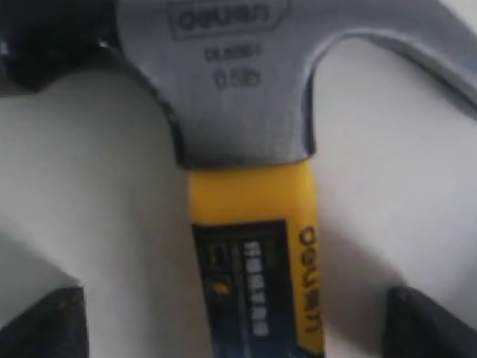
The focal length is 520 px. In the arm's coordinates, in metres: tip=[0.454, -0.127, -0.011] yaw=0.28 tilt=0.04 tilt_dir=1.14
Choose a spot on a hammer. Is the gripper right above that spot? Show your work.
Hammer: at (225, 37)
Where the gripper would land: (241, 327)
Error right in the picture: about -0.004 m
Error up in the picture: about 0.065 m
Picture right, in the arm's axes = (cos(yaw), sin(yaw)) = (cos(0.28), sin(0.28)) = (0.961, 0.276)
Picture up, in the arm's axes = (-sin(yaw), cos(yaw)) = (-0.276, 0.961)
Move = error right * picture right + error up * picture up = -0.004 * (0.961, 0.276) + 0.065 * (-0.276, 0.961) = (-0.022, 0.061) m
Target = tip + move = (0.454, -0.127) + (-0.022, 0.061) = (0.432, -0.066) m
Length of the move = sqrt((-0.022)^2 + 0.061^2) = 0.065 m
Lined up (within 0.02 m)? 0.065 >= 0.02, so no
